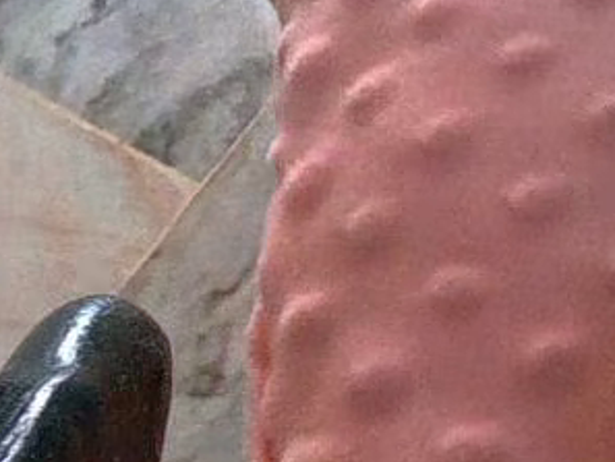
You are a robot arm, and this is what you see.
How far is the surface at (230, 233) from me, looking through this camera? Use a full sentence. From the lens, the surface at (230, 233) is about 0.563 m away.
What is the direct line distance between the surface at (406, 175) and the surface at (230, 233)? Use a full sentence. The estimated distance from the surface at (230, 233) to the surface at (406, 175) is 0.427 m.
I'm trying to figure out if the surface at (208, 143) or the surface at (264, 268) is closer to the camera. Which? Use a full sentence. Looking at the surface at (208, 143) and the surface at (264, 268), the camera sits closer to the surface at (264, 268).
